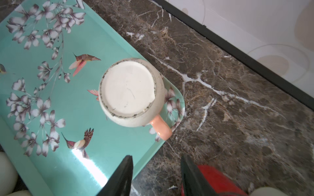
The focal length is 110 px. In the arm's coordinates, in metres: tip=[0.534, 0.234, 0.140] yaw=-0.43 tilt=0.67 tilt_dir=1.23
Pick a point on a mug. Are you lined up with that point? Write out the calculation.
Mug: at (130, 90)
Where the gripper would land if lowered vertically: (160, 139)
Offset right in the image ≈ -0.031 m
Offset up in the image ≈ 0.064 m
Image right, in the arm's axes = (cos(yaw), sin(yaw)) = (cos(-0.43), sin(-0.43)) = (0.909, -0.417)
Image up, in the arm's axes = (-sin(yaw), cos(yaw)) = (0.417, 0.909)
Move = offset right × image right + offset up × image up = -0.031 × (0.909, -0.417) + 0.064 × (0.417, 0.909) = (-0.001, 0.071) m
Goal = tip + move = (0.534, 0.234) + (-0.001, 0.071) = (0.533, 0.305) m
Length of the move = √((-0.001)² + 0.071²) = 0.071 m
Lined up (within 0.02 m)? 0.071 ≥ 0.02, so no
